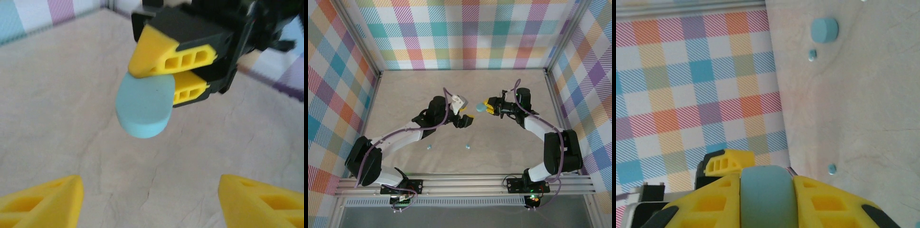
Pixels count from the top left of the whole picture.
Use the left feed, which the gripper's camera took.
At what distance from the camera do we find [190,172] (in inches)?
12.40

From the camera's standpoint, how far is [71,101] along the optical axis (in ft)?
1.199

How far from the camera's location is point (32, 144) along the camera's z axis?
29.6 cm

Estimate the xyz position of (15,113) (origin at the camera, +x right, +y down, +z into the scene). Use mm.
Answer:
(-238, -3, 328)

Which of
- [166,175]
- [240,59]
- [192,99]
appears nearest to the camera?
[192,99]

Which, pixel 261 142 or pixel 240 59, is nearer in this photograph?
pixel 261 142

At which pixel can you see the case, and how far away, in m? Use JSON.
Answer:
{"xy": [144, 107], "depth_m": 0.123}

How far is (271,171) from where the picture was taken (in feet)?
1.131

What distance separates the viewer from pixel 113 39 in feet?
1.763

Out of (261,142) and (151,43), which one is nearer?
(151,43)

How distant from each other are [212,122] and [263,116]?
144mm

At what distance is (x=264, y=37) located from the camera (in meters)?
0.175

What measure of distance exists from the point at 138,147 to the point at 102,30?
0.410m

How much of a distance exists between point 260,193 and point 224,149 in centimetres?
31.1

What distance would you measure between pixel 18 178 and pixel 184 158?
0.257 meters

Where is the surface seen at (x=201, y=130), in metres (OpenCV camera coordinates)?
(0.105, 0.033, 0.377)

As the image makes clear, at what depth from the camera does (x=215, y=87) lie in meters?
0.177

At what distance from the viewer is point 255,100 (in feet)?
1.550
